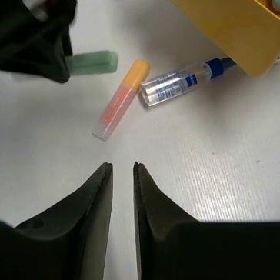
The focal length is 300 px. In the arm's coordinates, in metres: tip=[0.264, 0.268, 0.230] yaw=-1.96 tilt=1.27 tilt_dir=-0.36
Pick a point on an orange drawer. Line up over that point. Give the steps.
Orange drawer: at (243, 18)
Going straight down, the gripper lands at: (145, 221)
Gap right in the image ≈ 0.090 m
Gap up in the image ≈ 0.146 m
Image right, in the arm's axes = (cos(yaw), sin(yaw)) = (cos(-1.96), sin(-1.96)) = (-0.379, -0.925)
Image up, in the arm's axes = (-sin(yaw), cos(yaw)) = (0.925, -0.379)
Move = gap right * image right + gap up * image up = 0.090 * (-0.379, -0.925) + 0.146 * (0.925, -0.379) = (0.101, -0.139) m
Goal = tip + move = (0.264, 0.268) + (0.101, -0.139) = (0.365, 0.129) m
Length of the move = sqrt(0.101^2 + (-0.139)^2) = 0.172 m
Lined up to begin with (within 0.02 m)? 0.172 >= 0.02, so no
